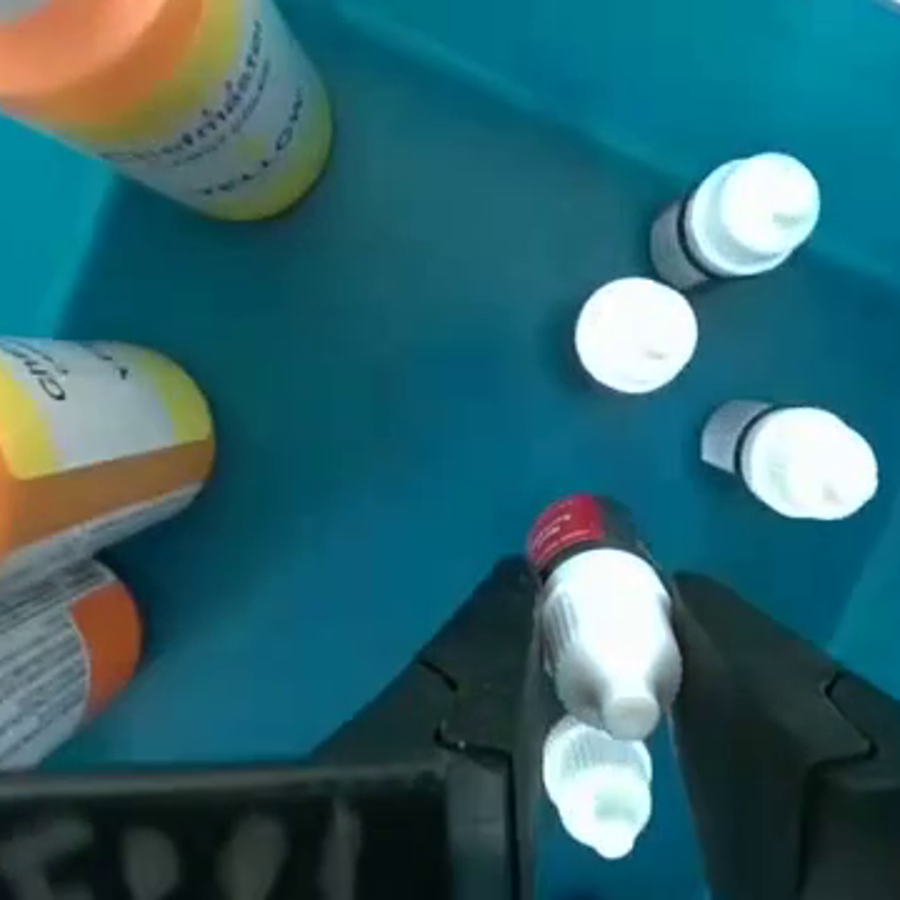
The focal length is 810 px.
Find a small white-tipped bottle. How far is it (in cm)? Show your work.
Position in the image: (741, 223)
Opposite edges: (720, 166), (748, 275)
Apparent size = √((748 - 720)² + (275 - 166)²) = 113 px
Physical size ≈ 1.7 cm
Depth = focal length · physical size / apparent size = 810 · 1.7 / 113 = 12.2 cm
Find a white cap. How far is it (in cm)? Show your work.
Position in the image: (636, 321)
Opposite edges: (593, 375), (676, 292)
Apparent size = √((676 - 593)² + (375 - 292)²) = 117 px
Physical size ≈ 1.8 cm
Depth = focal length · physical size / apparent size = 810 · 1.8 / 117 = 12.5 cm
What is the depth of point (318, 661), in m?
0.163
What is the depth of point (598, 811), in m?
0.129
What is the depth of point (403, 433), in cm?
15.9
